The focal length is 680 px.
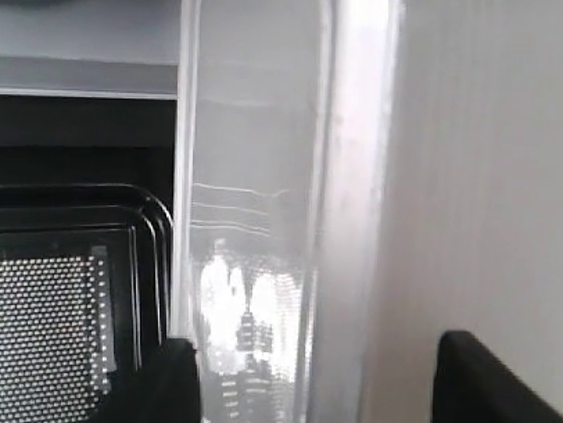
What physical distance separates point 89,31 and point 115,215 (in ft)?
0.25

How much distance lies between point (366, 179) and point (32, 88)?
212mm

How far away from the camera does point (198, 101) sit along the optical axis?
0.20m

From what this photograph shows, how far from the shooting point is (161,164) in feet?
0.95

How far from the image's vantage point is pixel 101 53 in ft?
0.92

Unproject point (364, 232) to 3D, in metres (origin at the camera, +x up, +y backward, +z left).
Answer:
(-0.003, -0.110, -0.013)

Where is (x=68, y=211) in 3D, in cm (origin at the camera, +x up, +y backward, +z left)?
(0.0, -28.5, 8.7)

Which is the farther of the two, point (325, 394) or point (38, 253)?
point (38, 253)

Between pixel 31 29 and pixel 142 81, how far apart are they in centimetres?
4.6

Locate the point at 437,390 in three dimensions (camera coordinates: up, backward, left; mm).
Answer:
(-30, -114, -26)

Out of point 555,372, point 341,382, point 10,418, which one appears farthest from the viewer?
point 10,418

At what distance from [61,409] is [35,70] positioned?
133 millimetres

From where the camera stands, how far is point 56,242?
282mm

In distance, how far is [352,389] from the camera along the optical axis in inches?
4.58

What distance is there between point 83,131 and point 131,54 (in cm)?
3.7

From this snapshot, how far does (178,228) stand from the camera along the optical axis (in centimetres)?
23.5

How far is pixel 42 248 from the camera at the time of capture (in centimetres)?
28.0

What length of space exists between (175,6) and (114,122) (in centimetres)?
5.6

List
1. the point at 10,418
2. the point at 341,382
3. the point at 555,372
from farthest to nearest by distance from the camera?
the point at 10,418
the point at 555,372
the point at 341,382

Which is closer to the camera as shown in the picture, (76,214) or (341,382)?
(341,382)

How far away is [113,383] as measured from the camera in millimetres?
279

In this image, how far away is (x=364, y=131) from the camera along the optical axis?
0.355 feet
